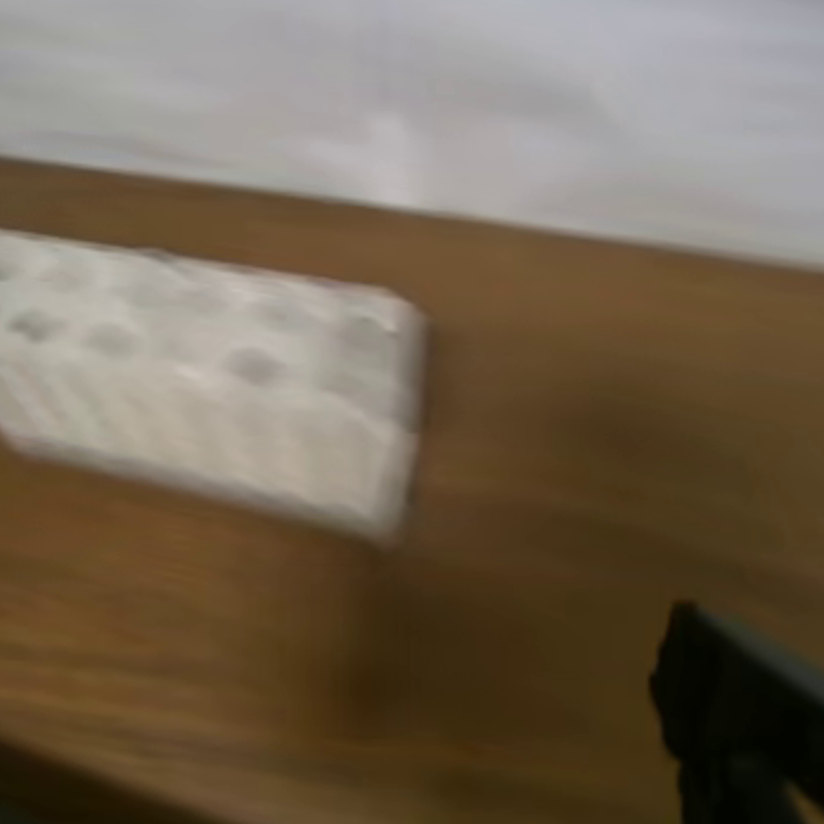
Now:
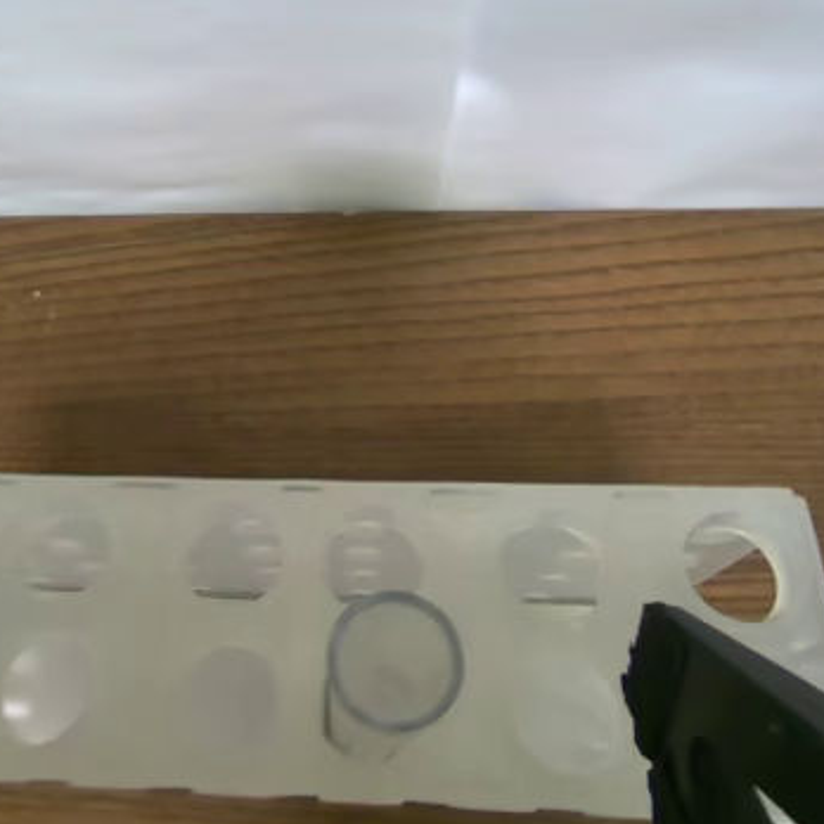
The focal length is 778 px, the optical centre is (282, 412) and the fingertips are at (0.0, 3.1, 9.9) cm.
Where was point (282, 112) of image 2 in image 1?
[273, 123]
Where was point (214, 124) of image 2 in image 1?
[235, 125]
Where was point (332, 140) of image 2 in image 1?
[303, 146]
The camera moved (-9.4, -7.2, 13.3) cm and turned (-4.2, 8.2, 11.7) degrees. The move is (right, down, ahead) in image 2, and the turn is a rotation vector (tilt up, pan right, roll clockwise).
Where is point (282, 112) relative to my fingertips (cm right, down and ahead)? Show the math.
Same point in image 1: (273, 123)
Lens distortion: small
Corrected for the turn = (273, 123) rotated by (4.2, -8.2, -11.7) degrees = (92, 71)
Disparity in x = 92 - 282 = -190 px
Pixels from centre = 92 - 282 = -190 px
Depth = (focal length · move right - pixels from centre · move ahead) / disparity = (778 · (-9.4) - (-190) · 13.3) / (-190) = (-7313.2 - (-2527)) / (-190) = -4786.2 / (-190) = 25.2 cm
Right of the camera = (x - centre x) · depth / focal length = (282 - 282) · 25.2 / 778 = 0.0 cm
Down from the camera = (y - centre y) · depth / focal length = (112 - 412) · 25.2 / 778 = -9.7 cm
Offset = (right, down, depth) - fingertips = (0.0, -9.7, 25.2) - (0.0, 3.1, 9.9) = (0.0, -12.8, 15.3) cm
Between the fingers? no
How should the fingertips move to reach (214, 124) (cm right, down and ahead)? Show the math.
Same point in image 1: (235, 125)
Lens distortion: small
Corrected for the turn = (235, 125) rotated by (4.2, -8.2, -11.7) degrees = (52, 79)
Disparity in x = 52 - 214 = -162 px
Pixels from centre = 52 - 282 = -230 px
Depth = (focal length · move right - pixels from centre · move ahead) / disparity = (778 · (-9.4) - (-230) · 13.3) / (-162) = (-7313.2 - (-3059)) / (-162) = -4254.2 / (-162) = 26.3 cm
Right of the camera = (x - centre x) · depth / focal length = (214 - 282) · 26.3 / 778 = -2.3 cm
Down from the camera = (y - centre y) · depth / focal length = (124 - 412) · 26.3 / 778 = -9.7 cm
Offset = (right, down, depth) - fingertips = (-2.3, -9.7, 26.3) - (0.0, 3.1, 9.9) = (-2.3, -12.8, 16.4) cm
Between the fingers? no
